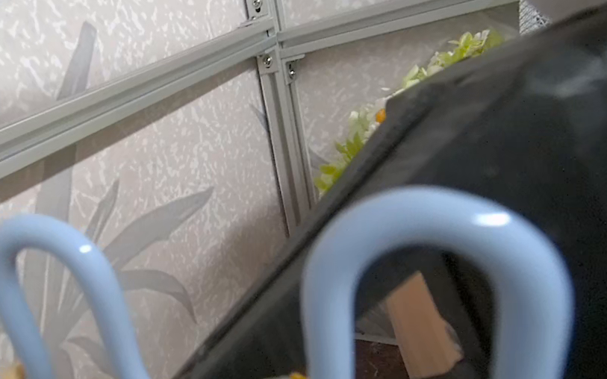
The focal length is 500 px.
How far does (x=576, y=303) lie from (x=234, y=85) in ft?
1.910

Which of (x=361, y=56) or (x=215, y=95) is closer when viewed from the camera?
(x=215, y=95)

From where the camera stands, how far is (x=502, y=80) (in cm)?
7.6

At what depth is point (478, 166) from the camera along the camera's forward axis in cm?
7.4

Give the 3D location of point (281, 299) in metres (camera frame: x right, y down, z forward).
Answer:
(-0.004, 0.016, 0.081)

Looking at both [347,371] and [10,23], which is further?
[10,23]

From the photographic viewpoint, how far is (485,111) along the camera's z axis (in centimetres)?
7.4

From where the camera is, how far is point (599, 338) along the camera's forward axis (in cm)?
7.8

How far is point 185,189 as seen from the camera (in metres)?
0.545

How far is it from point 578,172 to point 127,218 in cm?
43.7

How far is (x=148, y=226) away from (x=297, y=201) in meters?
0.278

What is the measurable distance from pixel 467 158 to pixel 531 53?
0.017 metres

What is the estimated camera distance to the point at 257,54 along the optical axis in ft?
2.064

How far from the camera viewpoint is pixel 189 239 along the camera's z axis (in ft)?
1.803

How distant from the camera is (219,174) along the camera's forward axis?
1.980ft

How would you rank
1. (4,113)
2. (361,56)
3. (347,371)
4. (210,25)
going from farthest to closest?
(361,56)
(210,25)
(4,113)
(347,371)

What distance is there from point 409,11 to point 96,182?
0.370m

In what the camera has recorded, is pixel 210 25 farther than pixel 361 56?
No

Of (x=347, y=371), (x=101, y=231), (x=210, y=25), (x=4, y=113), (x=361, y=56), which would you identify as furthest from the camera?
(x=361, y=56)

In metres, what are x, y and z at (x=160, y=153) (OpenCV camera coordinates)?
(-0.147, -0.036, 0.508)

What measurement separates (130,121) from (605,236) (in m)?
0.446

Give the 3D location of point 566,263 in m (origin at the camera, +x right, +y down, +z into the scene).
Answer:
(0.031, 0.009, 0.076)

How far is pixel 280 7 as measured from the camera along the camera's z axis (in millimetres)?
661
